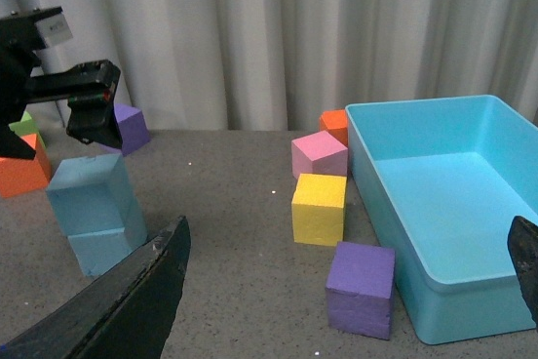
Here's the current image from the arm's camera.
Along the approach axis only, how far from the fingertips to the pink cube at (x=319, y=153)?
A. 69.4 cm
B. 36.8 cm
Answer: B. 36.8 cm
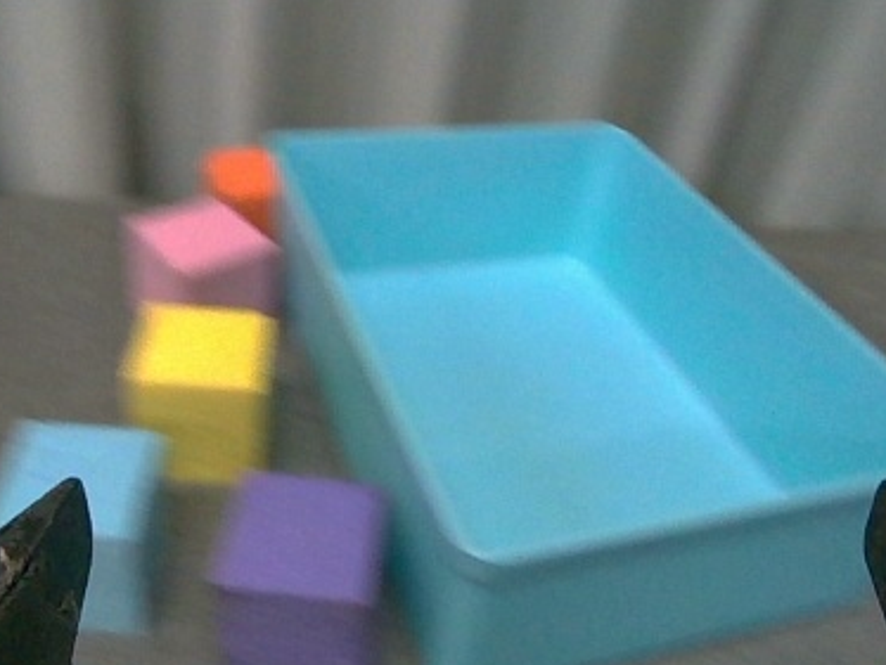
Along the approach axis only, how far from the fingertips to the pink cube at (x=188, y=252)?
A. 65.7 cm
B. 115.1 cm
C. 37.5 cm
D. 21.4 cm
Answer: C. 37.5 cm
